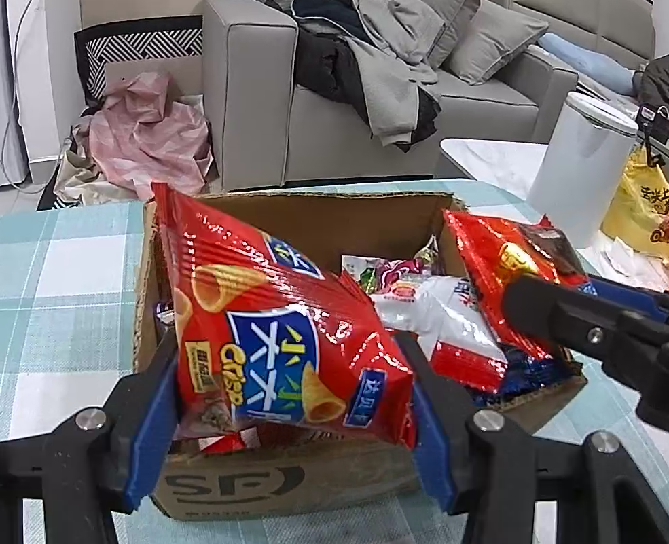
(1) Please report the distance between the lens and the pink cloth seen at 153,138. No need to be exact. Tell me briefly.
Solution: Somewhere near 1.59 m.
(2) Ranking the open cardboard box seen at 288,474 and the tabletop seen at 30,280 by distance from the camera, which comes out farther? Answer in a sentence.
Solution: The tabletop is farther.
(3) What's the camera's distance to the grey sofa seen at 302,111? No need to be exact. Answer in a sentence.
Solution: It's roughly 1.29 m from the lens.
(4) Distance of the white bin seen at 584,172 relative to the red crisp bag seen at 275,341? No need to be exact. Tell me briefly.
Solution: ~0.79 m
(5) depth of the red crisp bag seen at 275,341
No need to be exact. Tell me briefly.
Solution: Around 0.10 m.
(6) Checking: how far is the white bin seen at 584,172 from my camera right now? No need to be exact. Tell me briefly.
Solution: Roughly 0.68 m from the viewpoint.
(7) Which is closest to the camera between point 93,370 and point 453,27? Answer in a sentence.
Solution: Point 93,370 is closer to the camera.
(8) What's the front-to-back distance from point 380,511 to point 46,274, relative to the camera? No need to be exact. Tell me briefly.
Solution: Approximately 0.10 m.
